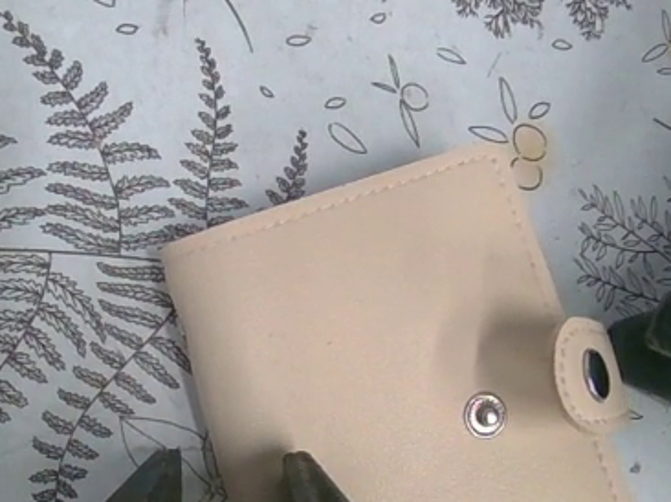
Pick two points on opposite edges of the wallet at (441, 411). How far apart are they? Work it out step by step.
Real span ≈ 7.7 cm
Opposite edges: (222, 474), (615, 362)
Span in the image = sqrt((615 - 222)^2 + (474 - 362)^2) = 409 px
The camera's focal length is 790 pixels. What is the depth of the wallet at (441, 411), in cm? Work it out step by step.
Depth = focal length * real span / span in the image = 790 * 7.7 / 409 = 14.9 cm
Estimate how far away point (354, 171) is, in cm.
17.2
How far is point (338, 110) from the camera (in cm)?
17.2
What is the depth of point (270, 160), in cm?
16.6
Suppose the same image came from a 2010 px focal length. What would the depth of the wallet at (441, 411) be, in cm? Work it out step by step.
Depth = focal length * real span / span in the image = 2010 * 7.7 / 409 = 37.8 cm
